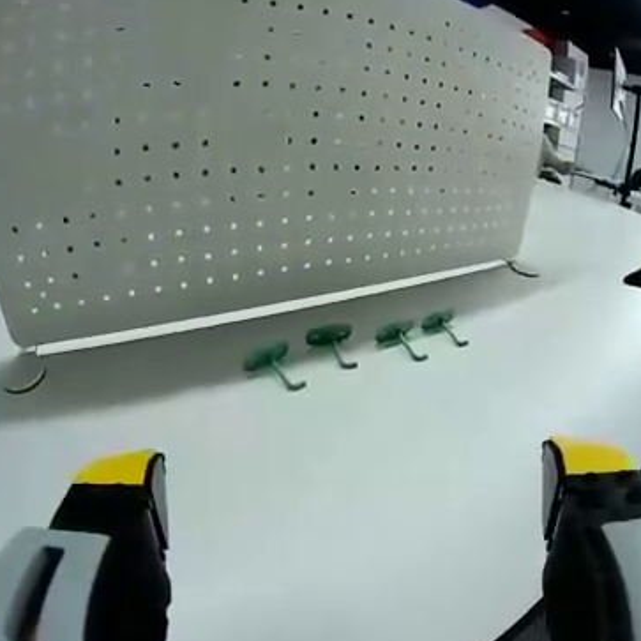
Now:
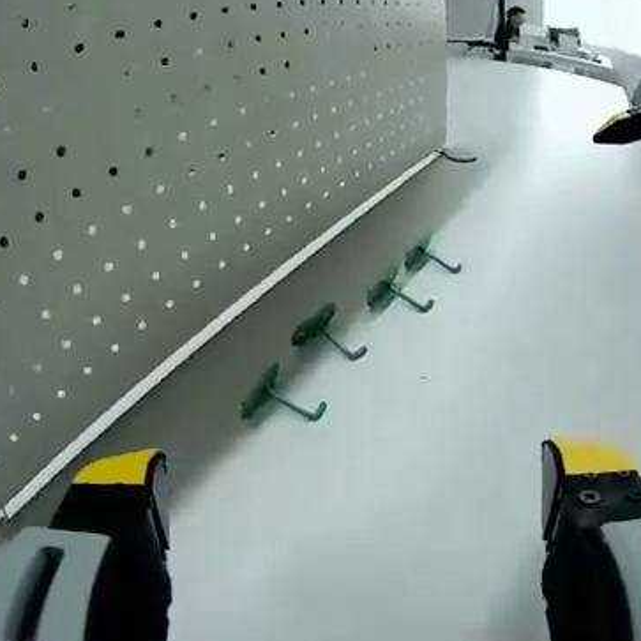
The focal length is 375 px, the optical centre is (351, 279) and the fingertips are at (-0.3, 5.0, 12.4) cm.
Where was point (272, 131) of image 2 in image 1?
[355, 190]
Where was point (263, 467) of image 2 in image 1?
[240, 402]
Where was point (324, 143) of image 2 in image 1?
[395, 214]
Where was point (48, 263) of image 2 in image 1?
[140, 211]
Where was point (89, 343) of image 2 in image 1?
[144, 275]
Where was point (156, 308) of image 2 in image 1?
[199, 278]
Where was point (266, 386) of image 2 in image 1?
[271, 356]
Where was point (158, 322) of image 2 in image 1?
[197, 288]
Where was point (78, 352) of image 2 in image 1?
[134, 277]
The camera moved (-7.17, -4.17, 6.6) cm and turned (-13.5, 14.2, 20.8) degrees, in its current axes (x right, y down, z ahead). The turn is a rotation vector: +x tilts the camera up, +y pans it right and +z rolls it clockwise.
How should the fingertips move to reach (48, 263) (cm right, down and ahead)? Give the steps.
Match in image 1: (140, 211)
Lens distortion: too large to triangulate
Estimated depth: about 16.0 cm
Right of the camera: about -17.1 cm
Down from the camera: about -0.9 cm
Offset = (right, down, depth) - fingertips = (-17.1, -0.9, 16.0) - (-0.3, 5.0, 12.4) = (-16.8, -5.9, 3.6) cm
Between the fingers? no
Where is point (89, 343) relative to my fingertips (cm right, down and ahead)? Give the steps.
Match in image 1: (144, 275)
Lens distortion: too large to triangulate
Estimated depth: about 19.6 cm
Right of the camera: about -16.9 cm
Down from the camera: about 4.1 cm
Offset = (right, down, depth) - fingertips = (-16.9, 4.1, 19.6) - (-0.3, 5.0, 12.4) = (-16.6, -0.9, 7.2) cm
Between the fingers? no
